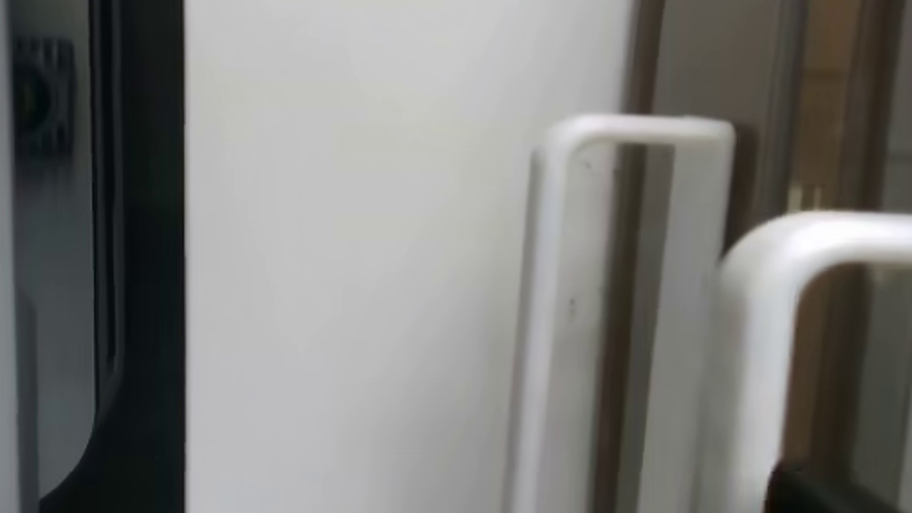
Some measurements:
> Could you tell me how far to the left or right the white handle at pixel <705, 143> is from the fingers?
Best guess: 6.8cm to the right.
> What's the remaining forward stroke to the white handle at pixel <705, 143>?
Looks like 9.2cm.
